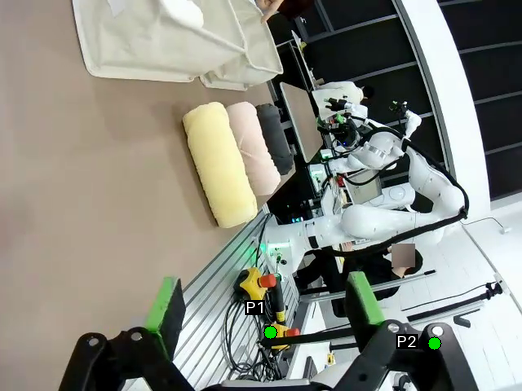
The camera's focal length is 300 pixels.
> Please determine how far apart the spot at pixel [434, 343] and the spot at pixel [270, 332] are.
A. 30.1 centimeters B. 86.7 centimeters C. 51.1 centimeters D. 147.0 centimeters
B
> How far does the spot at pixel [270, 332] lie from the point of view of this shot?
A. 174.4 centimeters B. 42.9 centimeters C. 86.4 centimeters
C
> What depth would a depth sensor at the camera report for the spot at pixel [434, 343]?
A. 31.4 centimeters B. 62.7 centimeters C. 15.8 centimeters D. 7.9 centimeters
D
